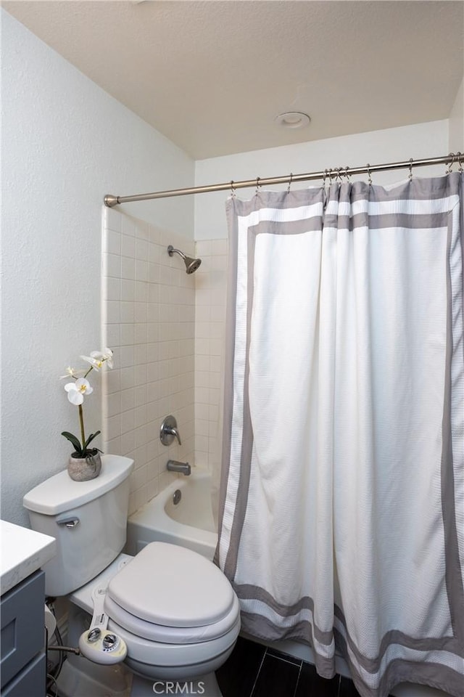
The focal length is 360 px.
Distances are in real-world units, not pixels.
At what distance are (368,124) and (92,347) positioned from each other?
1.71 m

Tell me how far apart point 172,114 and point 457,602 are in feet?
7.42

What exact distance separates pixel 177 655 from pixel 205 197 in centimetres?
220

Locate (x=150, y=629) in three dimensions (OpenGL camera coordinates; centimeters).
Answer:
(-24, -82, -104)

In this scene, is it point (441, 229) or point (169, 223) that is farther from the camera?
point (169, 223)

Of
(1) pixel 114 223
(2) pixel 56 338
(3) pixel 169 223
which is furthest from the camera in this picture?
(3) pixel 169 223

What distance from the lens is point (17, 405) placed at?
1.19 metres

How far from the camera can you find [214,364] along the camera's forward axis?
7.43ft

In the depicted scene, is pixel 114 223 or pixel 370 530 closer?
pixel 370 530

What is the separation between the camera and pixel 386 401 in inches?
47.3

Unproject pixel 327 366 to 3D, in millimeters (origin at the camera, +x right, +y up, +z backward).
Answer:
(329, -61, -1226)

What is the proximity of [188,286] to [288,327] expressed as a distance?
1092 mm

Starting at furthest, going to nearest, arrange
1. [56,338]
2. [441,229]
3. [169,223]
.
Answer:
[169,223], [56,338], [441,229]

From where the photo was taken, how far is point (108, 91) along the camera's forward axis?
5.04ft

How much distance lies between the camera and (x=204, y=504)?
2.16m

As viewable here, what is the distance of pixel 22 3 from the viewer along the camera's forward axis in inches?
43.1

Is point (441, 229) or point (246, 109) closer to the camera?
point (441, 229)

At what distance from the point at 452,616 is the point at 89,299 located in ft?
5.70

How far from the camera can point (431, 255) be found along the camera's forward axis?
1150 mm

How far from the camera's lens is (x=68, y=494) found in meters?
1.18

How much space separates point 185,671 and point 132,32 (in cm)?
201

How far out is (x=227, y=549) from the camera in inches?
54.8

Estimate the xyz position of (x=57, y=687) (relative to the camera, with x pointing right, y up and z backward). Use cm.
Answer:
(-62, -119, -126)
